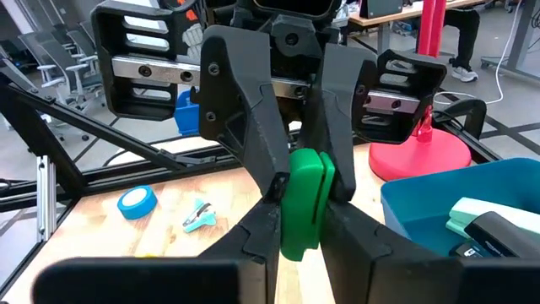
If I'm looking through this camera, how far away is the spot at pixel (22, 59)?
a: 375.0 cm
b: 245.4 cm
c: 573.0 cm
a

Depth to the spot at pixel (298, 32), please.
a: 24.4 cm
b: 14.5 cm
b

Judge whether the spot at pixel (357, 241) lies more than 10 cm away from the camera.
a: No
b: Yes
a

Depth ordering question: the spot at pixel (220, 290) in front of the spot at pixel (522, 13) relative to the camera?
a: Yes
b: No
a

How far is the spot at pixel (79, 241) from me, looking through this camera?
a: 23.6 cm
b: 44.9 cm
b

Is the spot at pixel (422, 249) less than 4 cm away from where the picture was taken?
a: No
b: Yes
a

